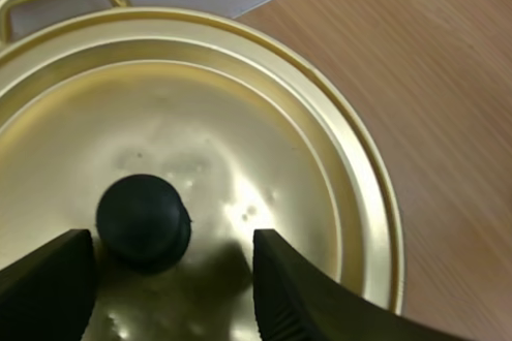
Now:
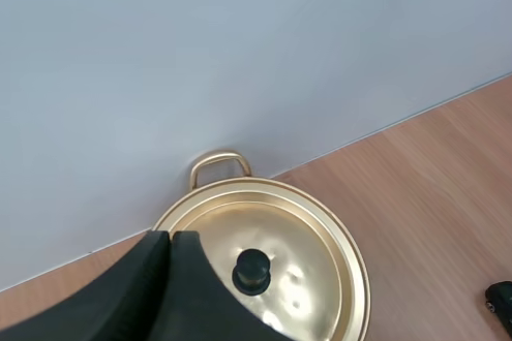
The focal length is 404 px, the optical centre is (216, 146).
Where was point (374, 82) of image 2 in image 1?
out of view
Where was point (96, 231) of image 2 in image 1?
out of view
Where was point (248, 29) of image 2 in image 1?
out of view
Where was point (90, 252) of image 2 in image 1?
out of view
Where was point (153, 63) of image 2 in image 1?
out of view
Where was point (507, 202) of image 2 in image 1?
out of view
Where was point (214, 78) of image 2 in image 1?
out of view
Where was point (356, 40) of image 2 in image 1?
out of view
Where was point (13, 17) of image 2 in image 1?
out of view
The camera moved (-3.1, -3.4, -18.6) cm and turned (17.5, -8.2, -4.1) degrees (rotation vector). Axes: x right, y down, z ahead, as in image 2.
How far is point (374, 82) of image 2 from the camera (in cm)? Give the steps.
Same point in image 1: out of view, so can't triangulate
Depth: about 37.5 cm
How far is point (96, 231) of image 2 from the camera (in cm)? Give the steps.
Same point in image 1: out of view, so can't triangulate
Depth: about 36.4 cm
